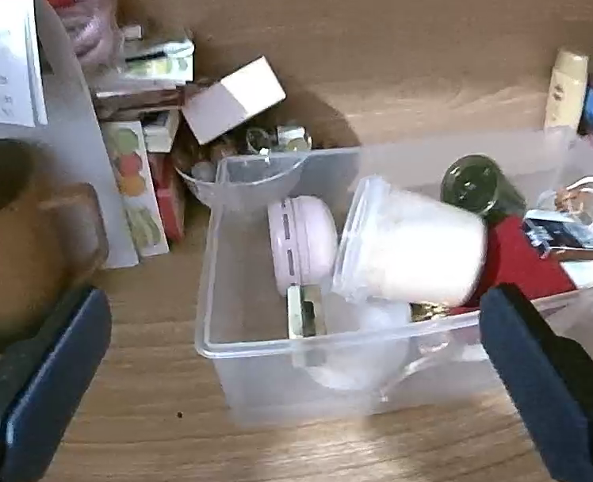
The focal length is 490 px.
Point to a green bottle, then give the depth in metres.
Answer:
[474, 183], 0.275 metres

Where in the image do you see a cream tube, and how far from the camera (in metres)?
(564, 89), 0.404 metres

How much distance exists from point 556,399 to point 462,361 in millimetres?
154

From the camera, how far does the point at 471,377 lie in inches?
9.27

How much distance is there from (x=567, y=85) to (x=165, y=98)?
366 millimetres

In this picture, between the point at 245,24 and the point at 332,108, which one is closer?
the point at 245,24

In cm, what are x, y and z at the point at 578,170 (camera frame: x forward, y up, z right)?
(31.0, 4.4, 20.5)

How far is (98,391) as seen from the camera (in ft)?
0.87

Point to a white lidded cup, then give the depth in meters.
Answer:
(412, 254), 0.229 meters

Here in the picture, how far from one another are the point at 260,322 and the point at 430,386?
0.12m

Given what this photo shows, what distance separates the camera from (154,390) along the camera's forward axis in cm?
26.7

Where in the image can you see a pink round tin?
(300,245)

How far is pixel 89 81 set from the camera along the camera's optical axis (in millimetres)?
276

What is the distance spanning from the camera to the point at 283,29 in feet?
1.24

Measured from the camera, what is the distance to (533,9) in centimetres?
39.1

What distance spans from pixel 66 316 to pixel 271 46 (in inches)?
13.50

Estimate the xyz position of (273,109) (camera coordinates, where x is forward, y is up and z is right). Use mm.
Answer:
(417, 116, -20)

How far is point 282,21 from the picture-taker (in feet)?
1.22

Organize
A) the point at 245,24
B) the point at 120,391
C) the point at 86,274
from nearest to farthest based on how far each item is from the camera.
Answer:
the point at 120,391 < the point at 86,274 < the point at 245,24

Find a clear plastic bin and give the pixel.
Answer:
(265, 380)

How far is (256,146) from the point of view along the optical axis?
352 millimetres
